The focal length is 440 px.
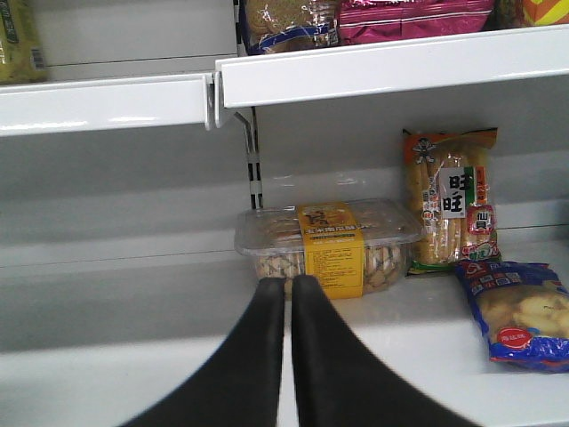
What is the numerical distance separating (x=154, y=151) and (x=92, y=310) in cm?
24.2

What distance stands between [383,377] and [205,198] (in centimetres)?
63.5

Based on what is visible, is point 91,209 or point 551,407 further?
point 91,209

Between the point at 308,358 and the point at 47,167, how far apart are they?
0.70 m

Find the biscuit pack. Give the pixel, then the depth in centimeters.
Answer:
(329, 250), 53.8 centimeters

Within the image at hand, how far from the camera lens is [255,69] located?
283 millimetres

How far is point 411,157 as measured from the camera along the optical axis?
641 mm

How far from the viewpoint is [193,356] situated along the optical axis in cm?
49.8

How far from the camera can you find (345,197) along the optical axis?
69.2 centimetres

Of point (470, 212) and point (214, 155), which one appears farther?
point (214, 155)

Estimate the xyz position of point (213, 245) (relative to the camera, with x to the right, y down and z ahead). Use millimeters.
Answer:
(-115, 74, 712)

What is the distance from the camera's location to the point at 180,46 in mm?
621

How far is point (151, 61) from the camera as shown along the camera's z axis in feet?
2.05

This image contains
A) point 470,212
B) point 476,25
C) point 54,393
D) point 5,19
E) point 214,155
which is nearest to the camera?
point 476,25

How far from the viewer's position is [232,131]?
26.04 inches

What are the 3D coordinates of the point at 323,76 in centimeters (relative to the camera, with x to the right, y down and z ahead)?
(2.4, -7.9, 28.2)

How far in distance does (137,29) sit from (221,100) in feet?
1.31

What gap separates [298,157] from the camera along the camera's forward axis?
0.67 metres
